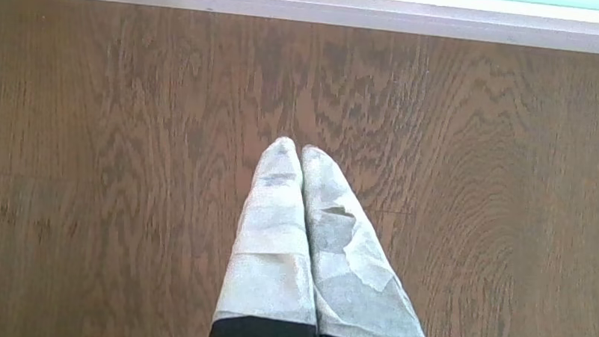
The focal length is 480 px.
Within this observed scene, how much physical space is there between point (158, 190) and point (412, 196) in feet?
1.02

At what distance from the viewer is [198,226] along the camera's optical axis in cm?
57.4

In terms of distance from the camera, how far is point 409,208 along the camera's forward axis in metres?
0.61

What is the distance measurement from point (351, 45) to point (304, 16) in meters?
0.07

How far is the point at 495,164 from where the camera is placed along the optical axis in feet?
2.05

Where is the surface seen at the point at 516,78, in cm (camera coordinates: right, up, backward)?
(26.7, 11.1, -62.7)

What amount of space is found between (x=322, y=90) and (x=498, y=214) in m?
0.27

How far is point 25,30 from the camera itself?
0.56 metres

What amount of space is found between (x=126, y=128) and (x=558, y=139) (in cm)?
54.0

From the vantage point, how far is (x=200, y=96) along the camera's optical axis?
0.58m

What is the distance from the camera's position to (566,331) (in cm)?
64.1

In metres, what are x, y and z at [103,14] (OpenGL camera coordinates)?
(-0.239, 0.188, -0.568)

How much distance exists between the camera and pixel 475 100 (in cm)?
62.0

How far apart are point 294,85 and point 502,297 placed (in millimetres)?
377

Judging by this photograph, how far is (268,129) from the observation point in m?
0.59

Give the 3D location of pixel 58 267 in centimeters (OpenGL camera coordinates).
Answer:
(-29.3, -12.1, -55.2)

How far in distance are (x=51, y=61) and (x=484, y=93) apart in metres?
0.53

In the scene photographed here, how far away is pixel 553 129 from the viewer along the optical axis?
2.086 feet
